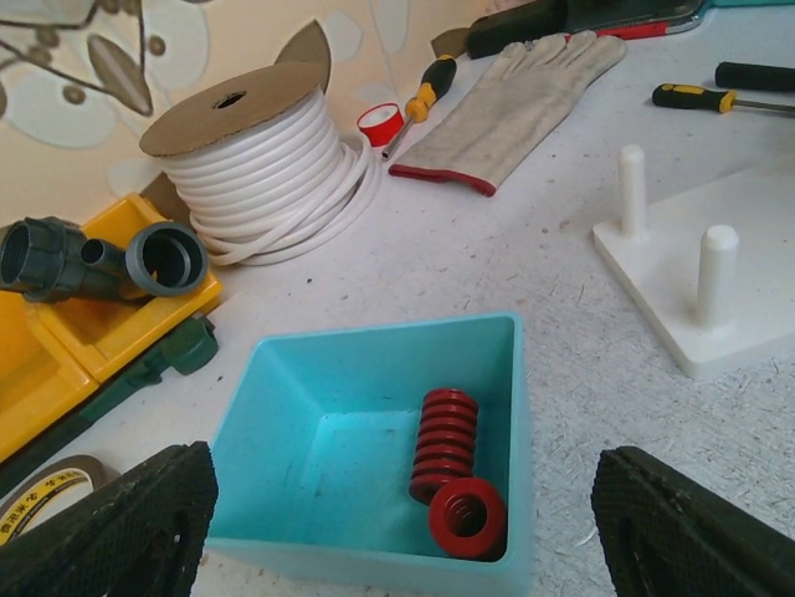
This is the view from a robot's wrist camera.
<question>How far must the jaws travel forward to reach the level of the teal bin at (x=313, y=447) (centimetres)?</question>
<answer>About 15.1 cm, forward only.</answer>
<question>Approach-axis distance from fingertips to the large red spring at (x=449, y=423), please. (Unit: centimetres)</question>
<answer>Estimated 11.5 cm.</answer>
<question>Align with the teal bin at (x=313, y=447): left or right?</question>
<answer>Easy: left.</answer>
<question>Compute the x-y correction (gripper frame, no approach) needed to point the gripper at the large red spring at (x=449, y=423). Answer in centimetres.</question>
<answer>You'd move 1.9 cm right and 8.1 cm down.</answer>
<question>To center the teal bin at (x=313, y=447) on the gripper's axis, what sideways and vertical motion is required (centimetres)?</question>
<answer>It's 5.7 cm left and 12.9 cm down.</answer>
